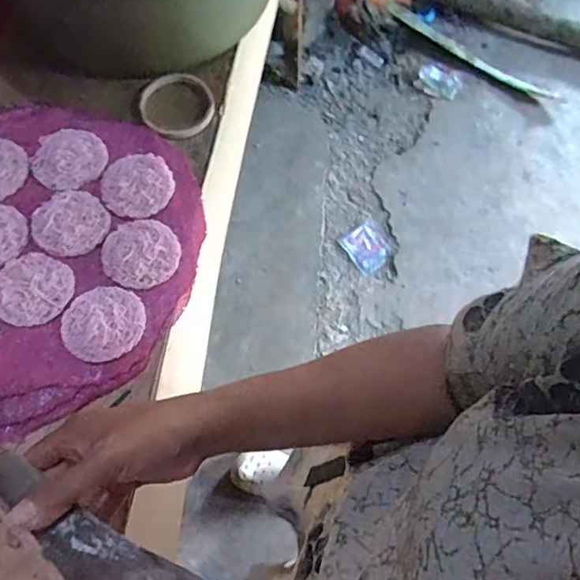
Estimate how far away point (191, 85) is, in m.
0.643
